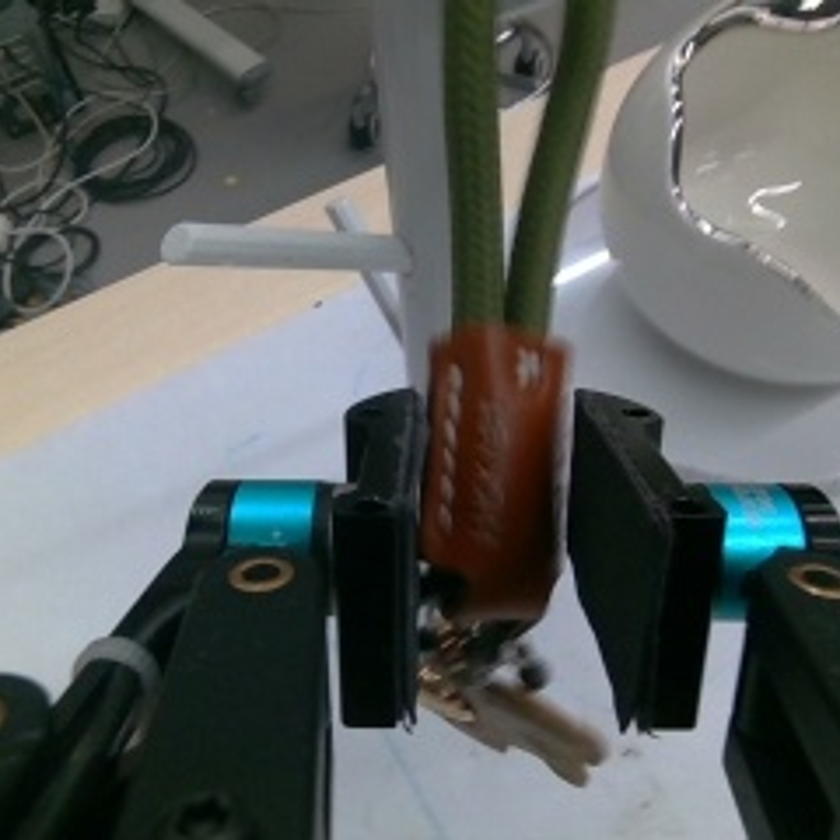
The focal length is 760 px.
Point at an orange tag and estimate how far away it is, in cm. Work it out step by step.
Location: (498, 369)
Opposite edges: (486, 618), (497, 328)
Size in pixels = √((497 - 486)² + (618 - 328)²) = 290 px
Actual size ≈ 3.5 cm
Distance = focal length · actual size / size in pixels = 760 · 3.5 / 290 = 9.2 cm
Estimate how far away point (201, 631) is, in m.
0.062
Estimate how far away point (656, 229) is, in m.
0.234
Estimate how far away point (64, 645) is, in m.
0.258
